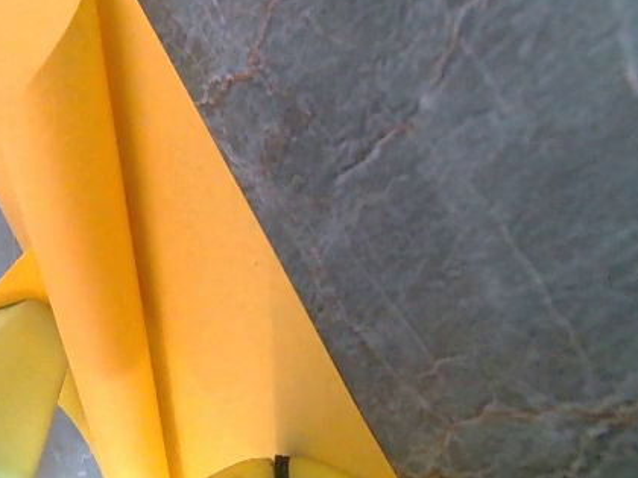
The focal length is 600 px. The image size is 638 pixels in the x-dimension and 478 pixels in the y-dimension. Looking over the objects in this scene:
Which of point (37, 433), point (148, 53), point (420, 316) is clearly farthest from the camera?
point (37, 433)

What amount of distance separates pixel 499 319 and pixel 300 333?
31 millimetres

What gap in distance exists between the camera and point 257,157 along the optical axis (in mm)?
77

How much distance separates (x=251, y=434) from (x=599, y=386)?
0.062 meters

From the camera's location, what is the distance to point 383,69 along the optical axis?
0.059 m

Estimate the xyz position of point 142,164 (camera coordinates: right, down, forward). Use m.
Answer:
(-0.029, -0.012, 0.097)

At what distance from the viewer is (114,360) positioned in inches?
4.39

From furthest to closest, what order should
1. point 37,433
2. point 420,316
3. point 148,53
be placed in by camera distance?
point 37,433 > point 148,53 > point 420,316

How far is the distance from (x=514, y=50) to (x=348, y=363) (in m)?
0.042

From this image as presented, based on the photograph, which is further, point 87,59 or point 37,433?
point 37,433

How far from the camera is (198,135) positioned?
0.276 ft

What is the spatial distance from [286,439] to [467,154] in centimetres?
5.6

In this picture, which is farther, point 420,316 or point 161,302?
point 161,302

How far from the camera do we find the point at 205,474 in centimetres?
11.7

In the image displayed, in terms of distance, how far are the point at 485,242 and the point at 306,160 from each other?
0.024 metres

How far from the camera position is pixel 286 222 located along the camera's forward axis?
7.6cm

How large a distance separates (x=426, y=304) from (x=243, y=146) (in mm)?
32

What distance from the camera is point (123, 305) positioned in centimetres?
10.8

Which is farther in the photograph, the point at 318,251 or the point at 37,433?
the point at 37,433

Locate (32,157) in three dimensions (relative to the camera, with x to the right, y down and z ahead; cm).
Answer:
(-4.6, -1.3, 9.4)

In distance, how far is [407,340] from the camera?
0.066m

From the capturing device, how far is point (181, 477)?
4.99 inches

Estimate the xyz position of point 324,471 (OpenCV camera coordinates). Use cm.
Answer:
(0.1, 3.3, 8.3)
